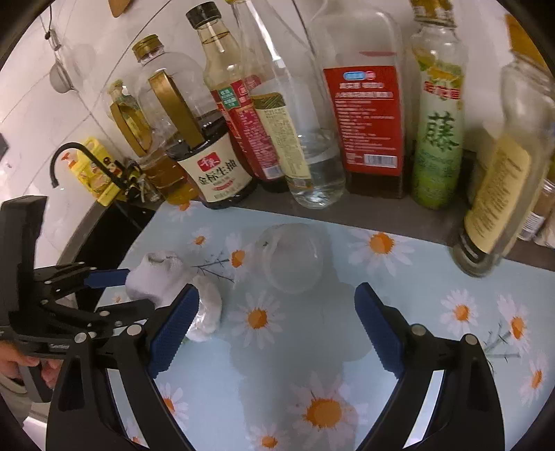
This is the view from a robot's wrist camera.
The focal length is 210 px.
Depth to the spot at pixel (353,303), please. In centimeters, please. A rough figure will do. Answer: about 16cm
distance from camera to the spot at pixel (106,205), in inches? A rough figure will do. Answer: about 23in
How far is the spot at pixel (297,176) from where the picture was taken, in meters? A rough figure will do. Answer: about 0.20m
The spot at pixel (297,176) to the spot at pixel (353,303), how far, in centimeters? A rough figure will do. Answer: about 13cm
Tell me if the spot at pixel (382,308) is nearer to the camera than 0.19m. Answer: yes
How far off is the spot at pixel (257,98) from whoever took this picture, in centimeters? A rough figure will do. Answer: about 15cm
